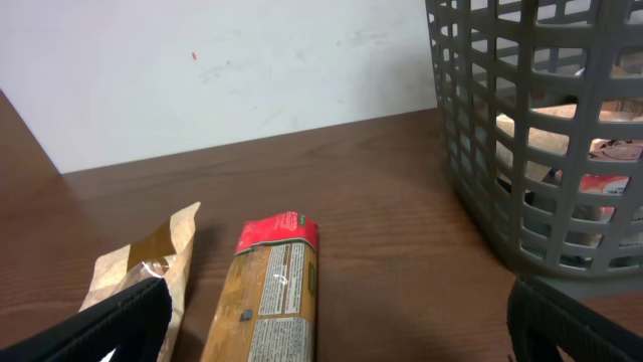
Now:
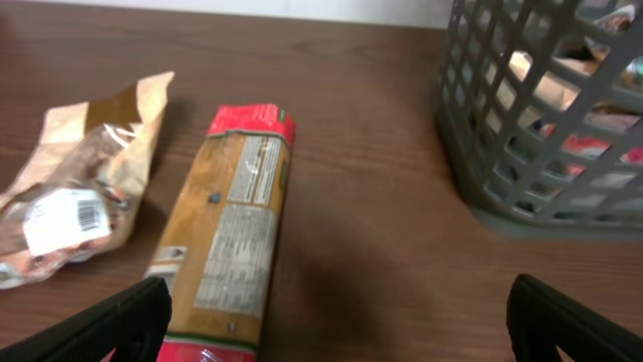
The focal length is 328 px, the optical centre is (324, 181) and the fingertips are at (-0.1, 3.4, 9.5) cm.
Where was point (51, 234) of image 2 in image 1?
out of view
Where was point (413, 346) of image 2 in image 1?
out of view
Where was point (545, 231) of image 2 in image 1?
[610, 284]
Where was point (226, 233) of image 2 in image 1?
[260, 352]
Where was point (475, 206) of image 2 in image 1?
[521, 270]
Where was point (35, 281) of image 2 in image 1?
out of view
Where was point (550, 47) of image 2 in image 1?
[523, 103]
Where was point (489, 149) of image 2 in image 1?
[509, 207]
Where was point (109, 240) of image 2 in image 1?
out of view
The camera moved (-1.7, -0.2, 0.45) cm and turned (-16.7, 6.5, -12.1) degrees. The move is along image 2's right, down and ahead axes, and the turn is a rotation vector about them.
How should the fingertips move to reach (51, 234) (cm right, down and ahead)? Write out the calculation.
Match in image 1: out of view, so can't triangulate
Depth ≈ 20.9 cm
Right of the camera ≈ -17.7 cm
Down from the camera ≈ 3.5 cm
From the fingertips = (right, down, depth) - fingertips = (-17.7, 3.5, 20.9) - (-0.1, 3.4, 9.5) = (-17.6, 0.1, 11.4) cm
Between the fingers? no
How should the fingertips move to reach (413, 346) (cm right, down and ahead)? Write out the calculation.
Match in image 1: out of view, so can't triangulate
Depth ≈ 22.4 cm
Right of the camera = (x - centre x) · depth / focal length = (413 - 324) · 22.4 / 328 = 6.1 cm
Down from the camera = (y - centre y) · depth / focal length = (346 - 181) · 22.4 / 328 = 11.3 cm
From the fingertips = (right, down, depth) - fingertips = (6.1, 11.3, 22.4) - (-0.1, 3.4, 9.5) = (6.2, 7.9, 12.9) cm
Between the fingers? no
